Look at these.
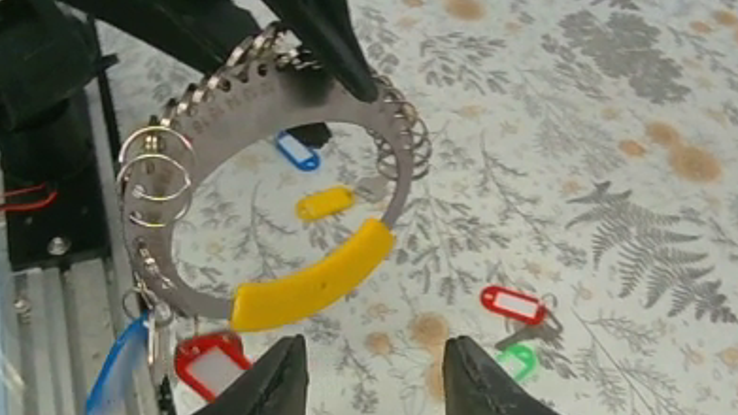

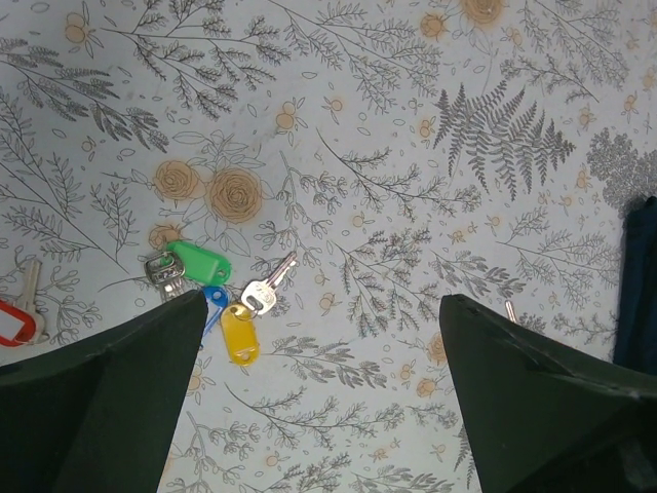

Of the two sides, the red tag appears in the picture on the left.
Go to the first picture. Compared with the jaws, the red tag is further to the right in the image.
